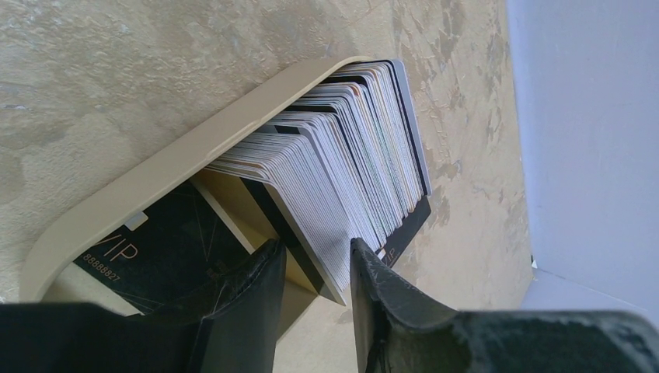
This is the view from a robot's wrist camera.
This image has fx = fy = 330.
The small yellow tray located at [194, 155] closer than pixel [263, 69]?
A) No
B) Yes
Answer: B)
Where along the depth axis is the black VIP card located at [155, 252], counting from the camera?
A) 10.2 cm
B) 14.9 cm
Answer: B)
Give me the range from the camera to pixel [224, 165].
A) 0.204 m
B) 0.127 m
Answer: B)
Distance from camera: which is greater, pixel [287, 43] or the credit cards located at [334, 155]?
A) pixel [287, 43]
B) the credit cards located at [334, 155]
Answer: A)
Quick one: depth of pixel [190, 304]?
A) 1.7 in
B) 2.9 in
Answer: B)
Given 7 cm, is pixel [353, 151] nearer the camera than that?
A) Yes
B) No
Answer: B)
